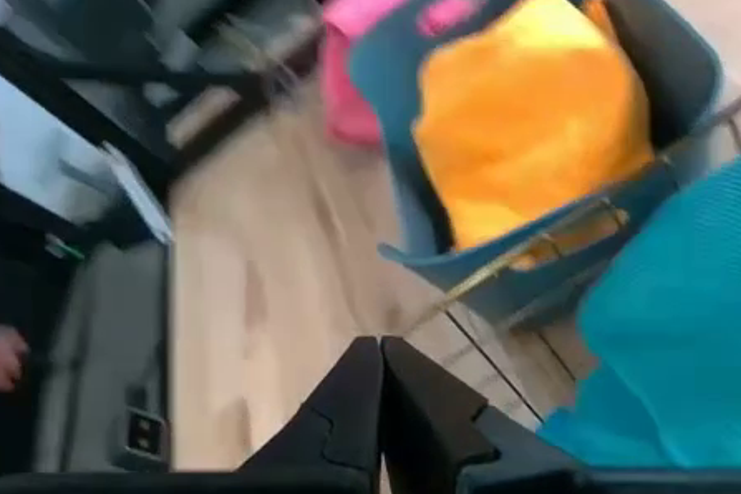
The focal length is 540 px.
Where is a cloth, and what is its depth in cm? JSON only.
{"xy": [531, 133], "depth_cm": 33.6}
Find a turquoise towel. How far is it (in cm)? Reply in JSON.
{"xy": [715, 319], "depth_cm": 18.7}
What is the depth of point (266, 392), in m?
0.476
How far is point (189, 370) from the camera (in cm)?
55.8
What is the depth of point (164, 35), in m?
1.079
